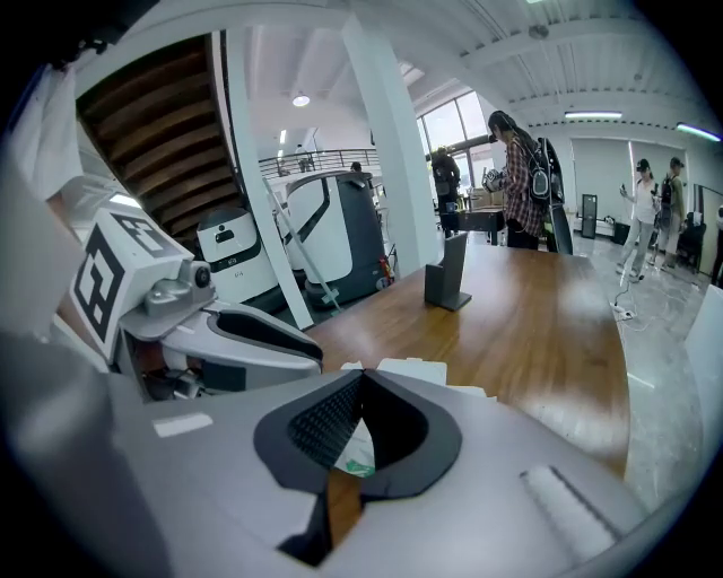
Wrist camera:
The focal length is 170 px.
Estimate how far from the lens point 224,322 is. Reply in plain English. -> Roughly 11.8 cm from the viewpoint.
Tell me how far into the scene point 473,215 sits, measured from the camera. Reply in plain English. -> Its depth is about 112.0 cm.
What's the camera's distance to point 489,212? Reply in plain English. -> The camera is 100.4 cm from point 489,212.
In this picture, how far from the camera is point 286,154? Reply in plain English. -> About 476.8 cm from the camera.
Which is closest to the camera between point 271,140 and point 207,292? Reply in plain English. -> Point 207,292, it seems.
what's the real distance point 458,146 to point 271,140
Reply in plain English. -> Looks like 617.1 cm.
